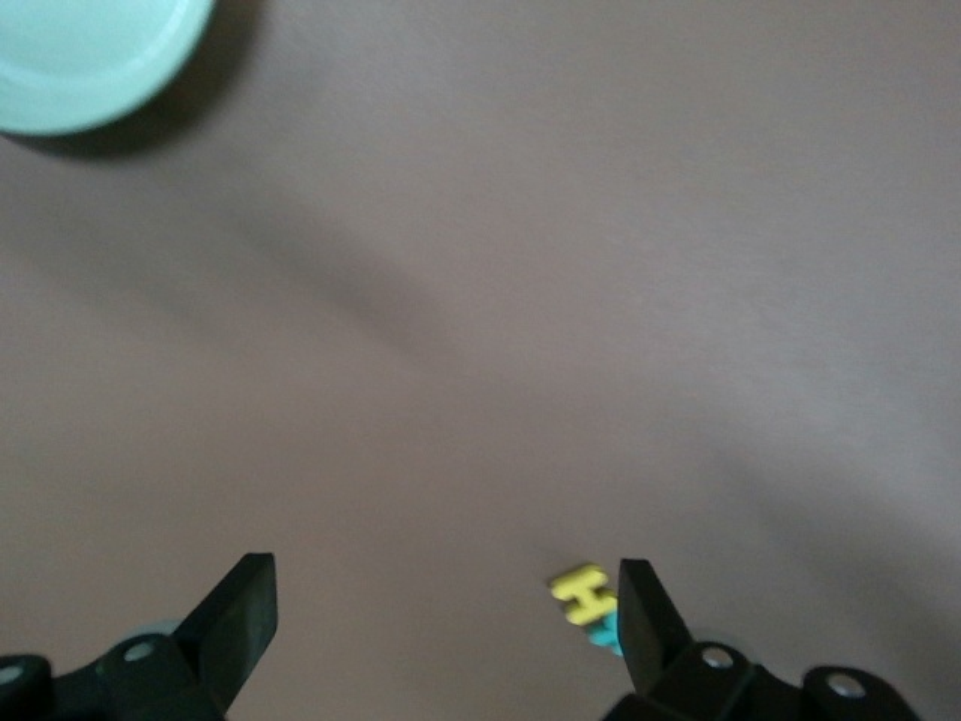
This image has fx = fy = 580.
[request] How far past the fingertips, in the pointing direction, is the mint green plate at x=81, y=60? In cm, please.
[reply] ~13.7 cm
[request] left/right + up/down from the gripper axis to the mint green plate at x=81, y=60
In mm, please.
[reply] 188 mm left, 201 mm up
